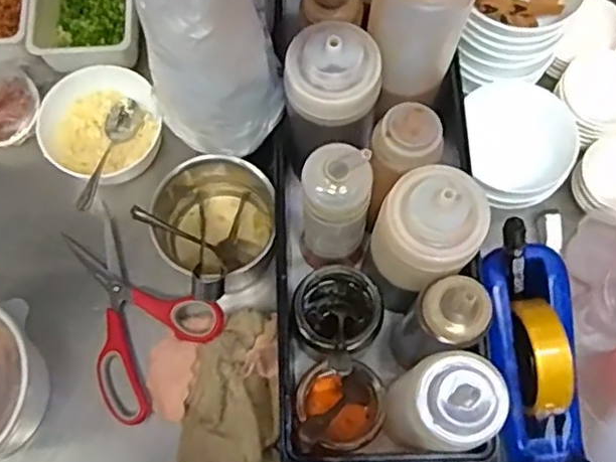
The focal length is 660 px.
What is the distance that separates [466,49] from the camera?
21.99 inches

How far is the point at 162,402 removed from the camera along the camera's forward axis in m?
0.517

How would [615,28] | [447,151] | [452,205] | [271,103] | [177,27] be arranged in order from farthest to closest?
[615,28]
[447,151]
[271,103]
[452,205]
[177,27]

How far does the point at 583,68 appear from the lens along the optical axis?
598mm

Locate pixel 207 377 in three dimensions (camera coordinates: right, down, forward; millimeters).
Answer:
(-79, 116, 512)

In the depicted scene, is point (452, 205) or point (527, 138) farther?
point (527, 138)

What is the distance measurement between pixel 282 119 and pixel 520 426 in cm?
30.1

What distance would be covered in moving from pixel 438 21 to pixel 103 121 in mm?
316

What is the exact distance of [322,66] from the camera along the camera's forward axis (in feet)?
1.432

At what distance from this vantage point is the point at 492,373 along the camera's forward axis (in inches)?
14.89

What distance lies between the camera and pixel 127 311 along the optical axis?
21.64 inches

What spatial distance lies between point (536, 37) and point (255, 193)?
274 mm

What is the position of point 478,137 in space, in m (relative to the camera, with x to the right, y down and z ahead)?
(0.148, -0.081, 0.580)

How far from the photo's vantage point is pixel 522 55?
22.89 inches

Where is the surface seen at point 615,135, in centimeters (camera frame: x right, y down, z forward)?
(27.5, -8.5, 59.8)

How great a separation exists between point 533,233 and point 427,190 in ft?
0.879

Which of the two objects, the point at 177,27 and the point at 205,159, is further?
the point at 205,159

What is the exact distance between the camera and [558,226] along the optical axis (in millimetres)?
607

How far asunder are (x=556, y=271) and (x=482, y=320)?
0.446 ft

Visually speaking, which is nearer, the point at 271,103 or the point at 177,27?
the point at 177,27

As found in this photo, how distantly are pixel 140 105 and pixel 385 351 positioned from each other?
0.309 metres

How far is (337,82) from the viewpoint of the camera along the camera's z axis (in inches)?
17.51

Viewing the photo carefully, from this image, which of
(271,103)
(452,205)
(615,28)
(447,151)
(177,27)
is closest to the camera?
(177,27)
